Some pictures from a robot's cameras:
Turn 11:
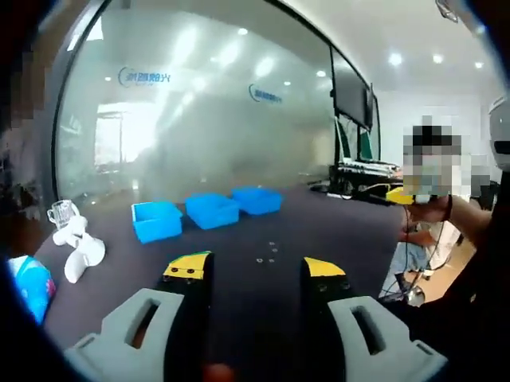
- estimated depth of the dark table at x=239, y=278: 24.2 cm
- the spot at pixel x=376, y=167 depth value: 69.6 cm
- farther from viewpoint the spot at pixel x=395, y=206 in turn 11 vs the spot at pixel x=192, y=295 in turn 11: the spot at pixel x=395, y=206 in turn 11
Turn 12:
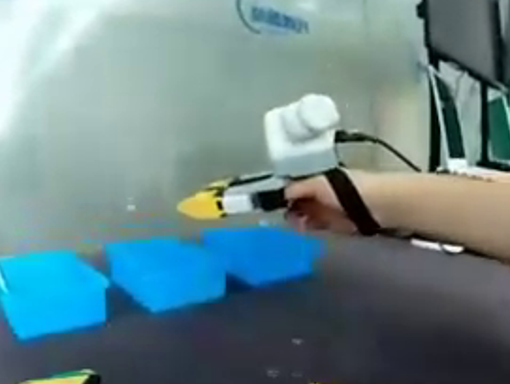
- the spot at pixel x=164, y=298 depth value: 48.6 cm
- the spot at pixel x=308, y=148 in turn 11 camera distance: 113.2 cm
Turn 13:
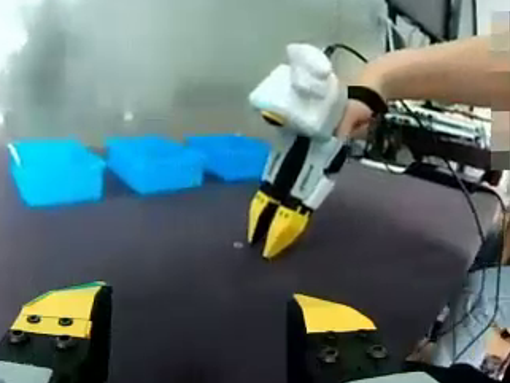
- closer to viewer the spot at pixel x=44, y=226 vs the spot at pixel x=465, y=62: the spot at pixel x=465, y=62
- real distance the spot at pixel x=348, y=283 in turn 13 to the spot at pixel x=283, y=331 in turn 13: 10.7 cm
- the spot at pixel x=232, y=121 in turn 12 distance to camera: 88.6 cm
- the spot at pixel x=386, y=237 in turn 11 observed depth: 33.5 cm
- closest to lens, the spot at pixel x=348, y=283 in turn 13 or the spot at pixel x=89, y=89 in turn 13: the spot at pixel x=348, y=283 in turn 13
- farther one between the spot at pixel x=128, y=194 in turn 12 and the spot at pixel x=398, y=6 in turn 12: the spot at pixel x=398, y=6 in turn 12
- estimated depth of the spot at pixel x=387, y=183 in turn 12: 38.0 cm
